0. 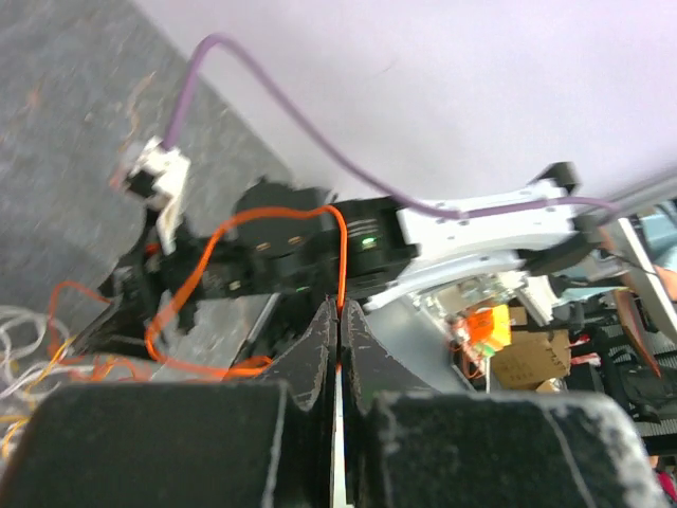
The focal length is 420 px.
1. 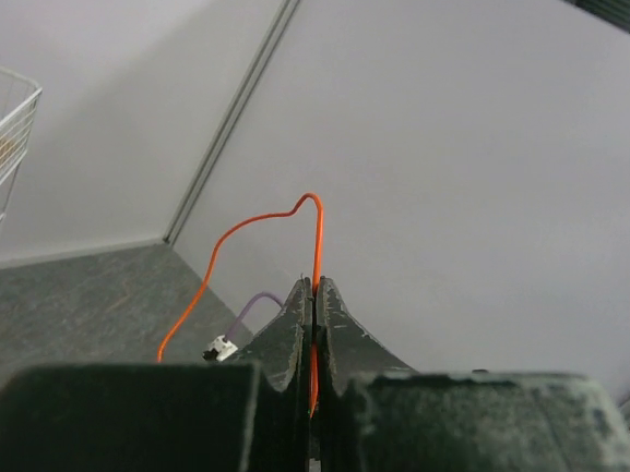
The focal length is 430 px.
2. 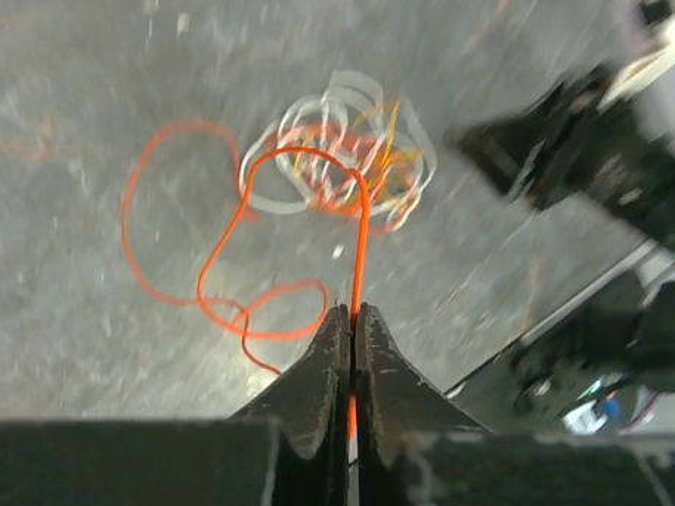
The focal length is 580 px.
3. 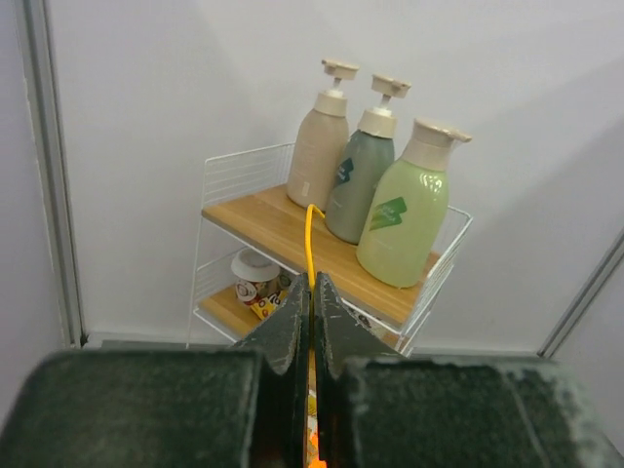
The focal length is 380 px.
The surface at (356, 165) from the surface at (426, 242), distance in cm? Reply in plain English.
In the real scene, the surface at (356, 165) and the surface at (426, 242) are separated by 12.8 centimeters, point to point.
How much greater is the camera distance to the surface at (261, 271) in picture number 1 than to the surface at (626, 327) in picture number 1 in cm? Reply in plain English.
The distance from the camera to the surface at (261, 271) in picture number 1 exceeds that to the surface at (626, 327) in picture number 1 by 36.7 centimeters.
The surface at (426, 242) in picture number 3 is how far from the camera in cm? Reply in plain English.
From where the picture was taken, the surface at (426, 242) in picture number 3 is about 42.0 centimeters away.
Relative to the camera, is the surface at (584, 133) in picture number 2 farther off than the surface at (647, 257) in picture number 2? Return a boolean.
False
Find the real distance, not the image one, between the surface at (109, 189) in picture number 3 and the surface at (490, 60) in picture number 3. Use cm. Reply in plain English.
The segment joining the surface at (109, 189) in picture number 3 and the surface at (490, 60) in picture number 3 has a length of 70.2 centimeters.
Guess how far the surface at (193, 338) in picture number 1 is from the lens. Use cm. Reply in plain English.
From where the picture was taken, the surface at (193, 338) in picture number 1 is about 94.5 centimeters away.
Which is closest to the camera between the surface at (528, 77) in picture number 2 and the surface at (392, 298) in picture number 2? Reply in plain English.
In the comparison between the surface at (528, 77) in picture number 2 and the surface at (392, 298) in picture number 2, the closer to the camera is the surface at (392, 298) in picture number 2.
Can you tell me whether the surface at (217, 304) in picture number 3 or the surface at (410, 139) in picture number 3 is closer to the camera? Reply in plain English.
Between the surface at (410, 139) in picture number 3 and the surface at (217, 304) in picture number 3, the nearer to the camera turns out to be the surface at (410, 139) in picture number 3.
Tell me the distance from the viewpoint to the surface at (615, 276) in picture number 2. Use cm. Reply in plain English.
Relative to the camera, the surface at (615, 276) in picture number 2 sits at a depth of 59.4 centimeters.
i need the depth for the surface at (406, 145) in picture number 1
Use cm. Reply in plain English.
Relative to the camera, the surface at (406, 145) in picture number 1 sits at a depth of 87.6 centimeters.
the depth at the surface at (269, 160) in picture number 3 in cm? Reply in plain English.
From the lens, the surface at (269, 160) in picture number 3 is about 68.1 centimeters away.
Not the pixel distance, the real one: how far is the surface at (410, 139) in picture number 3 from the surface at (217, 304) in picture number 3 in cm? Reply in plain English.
The estimated distance from the surface at (217, 304) in picture number 3 to the surface at (410, 139) in picture number 3 is 38.0 centimeters.
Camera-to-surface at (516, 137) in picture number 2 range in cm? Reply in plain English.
The photo places the surface at (516, 137) in picture number 2 at a depth of 38.9 centimeters.
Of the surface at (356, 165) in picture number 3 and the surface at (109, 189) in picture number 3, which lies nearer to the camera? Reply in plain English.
Depth-wise, of the surface at (356, 165) in picture number 3 and the surface at (109, 189) in picture number 3, the nearer is the surface at (356, 165) in picture number 3.
